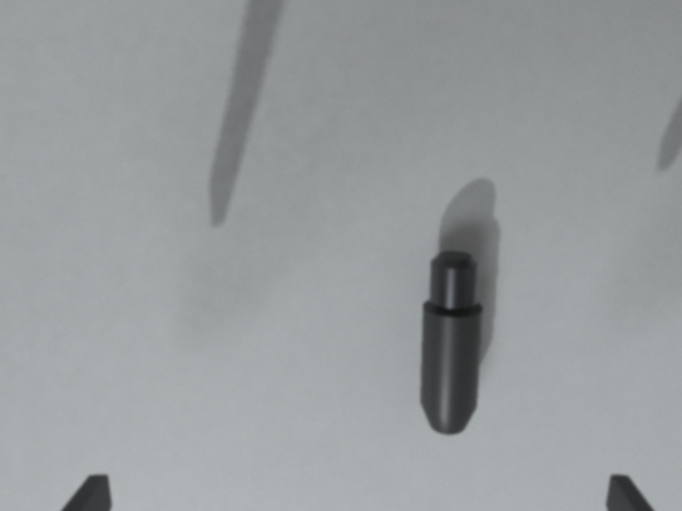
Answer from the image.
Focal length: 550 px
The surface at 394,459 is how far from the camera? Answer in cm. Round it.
The camera is 16 cm from the surface at 394,459.
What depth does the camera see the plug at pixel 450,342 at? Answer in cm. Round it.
The plug at pixel 450,342 sits about 14 cm away.
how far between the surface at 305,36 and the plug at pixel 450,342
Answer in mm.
Somewhere around 82 mm.
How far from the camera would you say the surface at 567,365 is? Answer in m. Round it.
It's about 0.16 m away.
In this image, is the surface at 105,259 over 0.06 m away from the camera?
yes
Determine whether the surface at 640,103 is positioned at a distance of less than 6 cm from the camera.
no
